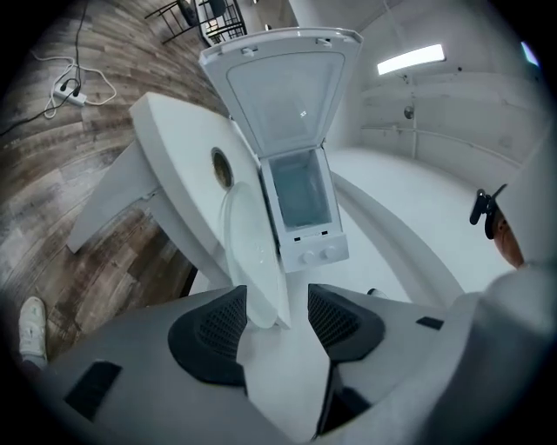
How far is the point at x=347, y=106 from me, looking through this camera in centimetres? 229.2
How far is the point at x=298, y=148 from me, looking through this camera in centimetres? 42.6
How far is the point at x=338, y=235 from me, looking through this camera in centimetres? 42.9
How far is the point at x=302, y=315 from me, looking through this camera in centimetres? 51.0
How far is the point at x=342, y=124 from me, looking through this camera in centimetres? 253.6
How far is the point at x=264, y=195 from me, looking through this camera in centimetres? 48.2
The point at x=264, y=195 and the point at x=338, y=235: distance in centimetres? 30.3
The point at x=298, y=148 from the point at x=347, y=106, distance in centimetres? 340.5
